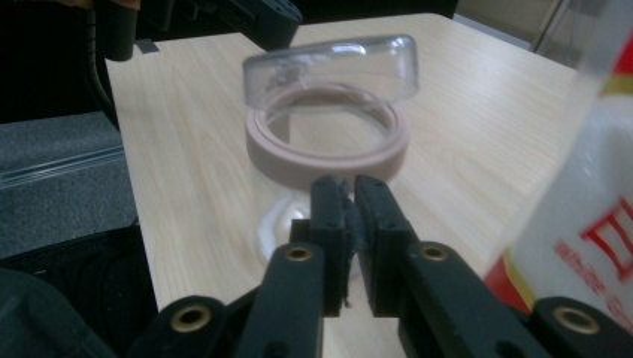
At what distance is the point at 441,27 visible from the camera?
597 millimetres

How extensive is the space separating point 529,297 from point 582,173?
4.9cm

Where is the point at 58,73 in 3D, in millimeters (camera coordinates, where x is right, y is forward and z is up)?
(-860, 1078, 352)

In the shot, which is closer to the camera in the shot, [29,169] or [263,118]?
[263,118]

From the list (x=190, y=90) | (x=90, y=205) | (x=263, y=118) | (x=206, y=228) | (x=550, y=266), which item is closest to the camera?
(x=550, y=266)

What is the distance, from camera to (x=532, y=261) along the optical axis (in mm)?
123

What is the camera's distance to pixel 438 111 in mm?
363

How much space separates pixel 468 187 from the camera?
270 mm

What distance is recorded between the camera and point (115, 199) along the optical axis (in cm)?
107.9

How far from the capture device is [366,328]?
17.6 centimetres

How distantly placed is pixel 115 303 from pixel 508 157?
0.381m

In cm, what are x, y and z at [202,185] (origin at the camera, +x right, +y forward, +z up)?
(-8.7, 25.0, -0.5)

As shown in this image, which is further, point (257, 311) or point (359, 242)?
point (359, 242)

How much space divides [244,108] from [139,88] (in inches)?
4.73

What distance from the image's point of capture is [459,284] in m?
0.059

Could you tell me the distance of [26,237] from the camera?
954 mm

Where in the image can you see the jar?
[327,134]

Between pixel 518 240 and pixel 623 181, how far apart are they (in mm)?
45
